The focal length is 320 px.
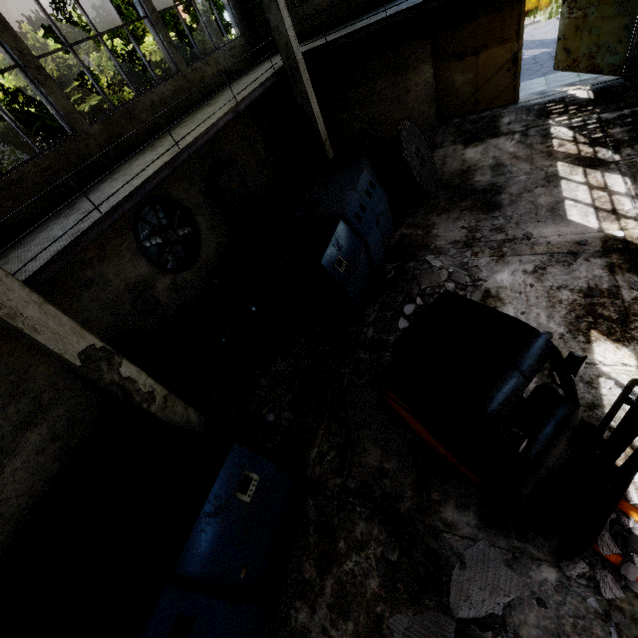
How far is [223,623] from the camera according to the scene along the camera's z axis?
11.7 ft

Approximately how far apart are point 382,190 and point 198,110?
6.14 m

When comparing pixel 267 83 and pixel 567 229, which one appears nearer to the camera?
pixel 567 229

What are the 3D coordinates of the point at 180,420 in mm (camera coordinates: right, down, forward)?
(-2685, 1968, 6203)

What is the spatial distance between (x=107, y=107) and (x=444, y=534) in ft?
58.6

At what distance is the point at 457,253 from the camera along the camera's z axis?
760cm

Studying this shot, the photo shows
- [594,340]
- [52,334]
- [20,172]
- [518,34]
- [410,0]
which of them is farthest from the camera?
[518,34]

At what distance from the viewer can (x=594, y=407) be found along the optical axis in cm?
460

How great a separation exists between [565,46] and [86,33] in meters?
17.9

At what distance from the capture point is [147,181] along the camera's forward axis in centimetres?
599

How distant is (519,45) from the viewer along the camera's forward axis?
34.0 feet

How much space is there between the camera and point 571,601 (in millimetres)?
3494

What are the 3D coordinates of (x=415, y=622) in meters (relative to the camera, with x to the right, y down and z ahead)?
(1.15, 3.62, 3.81)

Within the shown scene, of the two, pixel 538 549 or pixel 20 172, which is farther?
pixel 20 172

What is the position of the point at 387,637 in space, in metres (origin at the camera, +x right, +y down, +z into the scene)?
(0.82, 3.80, 3.81)

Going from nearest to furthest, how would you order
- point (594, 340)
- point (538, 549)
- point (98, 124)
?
point (538, 549)
point (594, 340)
point (98, 124)

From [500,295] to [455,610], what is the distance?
514cm

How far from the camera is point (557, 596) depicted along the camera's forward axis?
355 cm

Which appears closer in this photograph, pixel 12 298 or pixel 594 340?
pixel 12 298

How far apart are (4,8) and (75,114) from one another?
98323mm

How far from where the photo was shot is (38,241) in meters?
5.66

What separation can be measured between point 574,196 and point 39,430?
13.0 meters

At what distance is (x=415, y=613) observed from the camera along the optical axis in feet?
12.7
